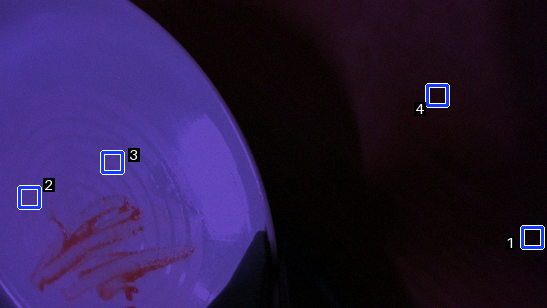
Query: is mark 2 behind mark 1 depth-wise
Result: yes
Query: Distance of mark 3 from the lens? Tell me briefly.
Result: 11.7 cm, roughly.
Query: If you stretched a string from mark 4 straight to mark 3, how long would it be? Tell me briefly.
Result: The distance is about 13.3 cm.
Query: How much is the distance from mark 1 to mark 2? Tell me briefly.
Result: Looks like 21.0 cm.
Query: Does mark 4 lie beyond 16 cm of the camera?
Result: no
